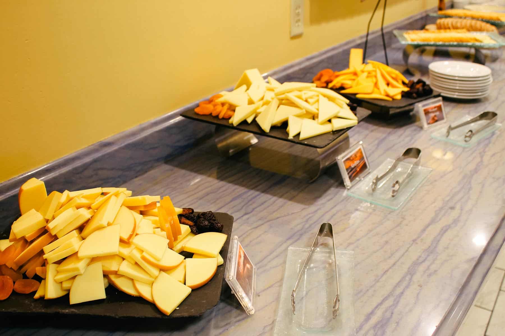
I'm curious how wide the metal tongs at (320, 233) is. Give it in feet. Leave out the unit.
Answer:
0.2
If you measured from the camera, would the small label card holder at (241, 275) or the black rectangular platter at (276, 130) be closer?
Answer:
small label card holder
I'd like to know which is nearer the camera: the metal tongs at (320, 233) or the pile of sliced cheese at (287, 106).
Answer:
metal tongs
how long is the pile of sliced cheese at (287, 106)
Give it in feet. Leave out the unit.
Answer:
1.0
The stainless steel riser stand at (279, 153) is how far from the camera, in feet? Leave out the unit.
Answer:
4.5
